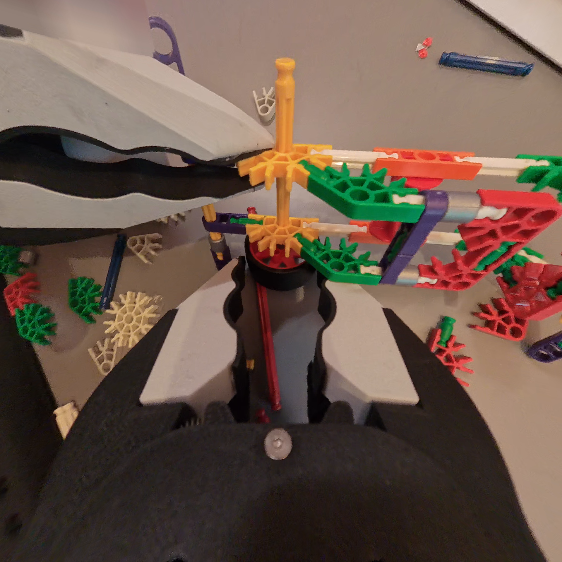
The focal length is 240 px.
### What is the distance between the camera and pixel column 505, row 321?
Approx. 0.133 meters.

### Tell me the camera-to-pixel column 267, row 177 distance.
Approx. 0.085 meters.

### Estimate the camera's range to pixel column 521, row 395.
Approx. 0.128 meters.

